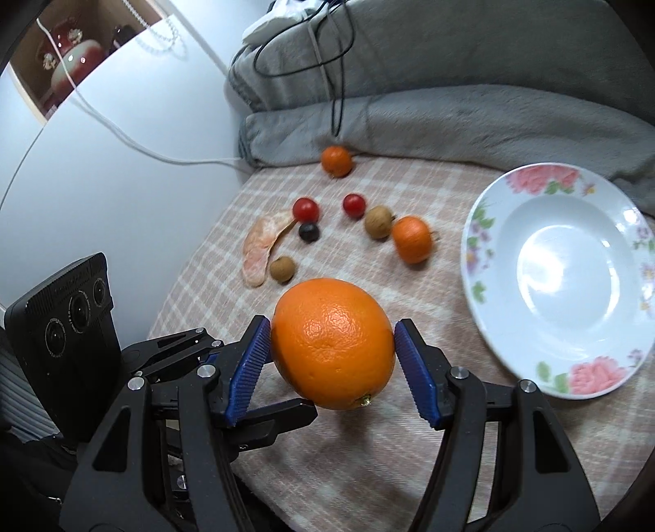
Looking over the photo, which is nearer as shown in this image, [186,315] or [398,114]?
[398,114]

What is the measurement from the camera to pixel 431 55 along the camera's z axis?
18.4 centimetres

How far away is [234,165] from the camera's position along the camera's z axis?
453 mm

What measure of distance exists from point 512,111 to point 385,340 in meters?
0.232

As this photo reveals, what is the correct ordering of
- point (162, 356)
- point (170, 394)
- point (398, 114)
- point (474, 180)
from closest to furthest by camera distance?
point (170, 394) < point (162, 356) < point (474, 180) < point (398, 114)

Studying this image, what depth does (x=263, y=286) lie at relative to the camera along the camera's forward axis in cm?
27.0

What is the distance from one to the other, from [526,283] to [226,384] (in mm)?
186

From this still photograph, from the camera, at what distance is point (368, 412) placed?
150 millimetres

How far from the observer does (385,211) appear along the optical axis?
0.712ft

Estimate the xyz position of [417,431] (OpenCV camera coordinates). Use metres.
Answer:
(0.057, 0.112, 0.127)

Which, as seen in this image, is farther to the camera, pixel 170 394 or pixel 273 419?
pixel 273 419

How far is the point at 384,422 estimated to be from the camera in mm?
141

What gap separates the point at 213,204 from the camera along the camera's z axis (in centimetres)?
44.3

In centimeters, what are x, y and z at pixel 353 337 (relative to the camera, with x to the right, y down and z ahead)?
(1.0, 3.3, 10.3)

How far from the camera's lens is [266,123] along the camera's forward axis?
39.4cm

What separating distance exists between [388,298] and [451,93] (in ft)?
0.703

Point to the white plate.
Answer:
[565, 282]

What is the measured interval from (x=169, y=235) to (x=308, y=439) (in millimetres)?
400
